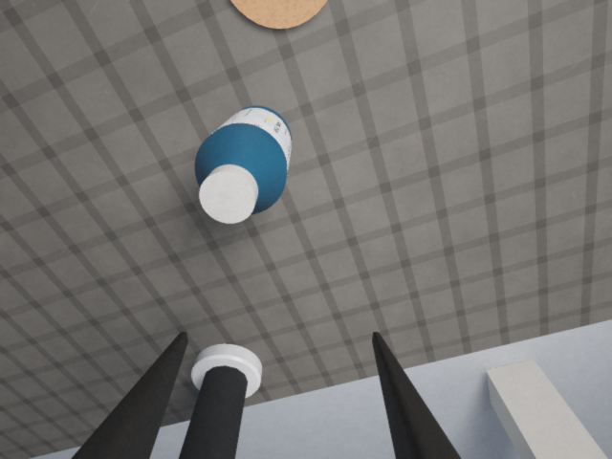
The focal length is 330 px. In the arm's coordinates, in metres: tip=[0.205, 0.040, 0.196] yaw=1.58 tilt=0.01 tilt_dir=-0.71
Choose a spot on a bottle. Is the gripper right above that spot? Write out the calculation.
Bottle: pixel (244, 164)
Going straight down, the gripper lands at: (293, 192)
Error right in the picture ~ -0.022 m
Error up in the picture ~ 0.064 m
Picture right, in the arm's axes = (cos(yaw), sin(yaw)) = (cos(1.58), sin(1.58)) = (-0.009, 1.000)
Picture up, in the arm's axes = (-sin(yaw), cos(yaw)) = (-1.000, -0.009)
Move = error right * picture right + error up * picture up = -0.022 * (-0.009, 1.000) + 0.064 * (-1.000, -0.009) = (-0.064, -0.023) m
Target = tip + move = (0.205, 0.040) + (-0.064, -0.023) = (0.141, 0.017) m
Length of the move = sqrt((-0.064)**2 + (-0.023)**2) = 0.068 m
Lined up (within 0.02 m)? 0.068 >= 0.02, so no
